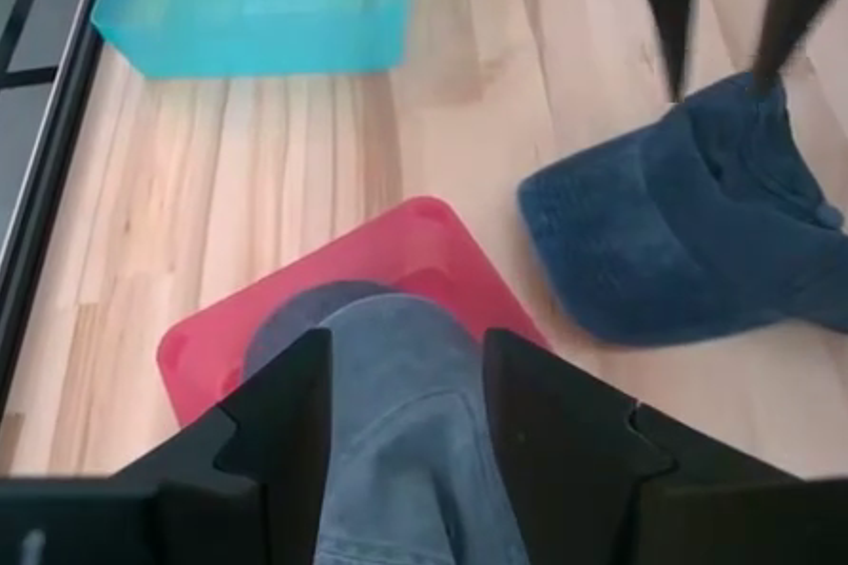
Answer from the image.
Q: how far are the fingertips from the red tray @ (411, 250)?
27.3 cm from the fingertips.

From the wrist camera, does the blue denim hat @ (694, 248) show up left or right of the gripper?
My answer: right.

I need the approach-axis distance from the fingertips to the blue denim hat @ (694, 248).
The blue denim hat @ (694, 248) is 23.1 cm ahead.

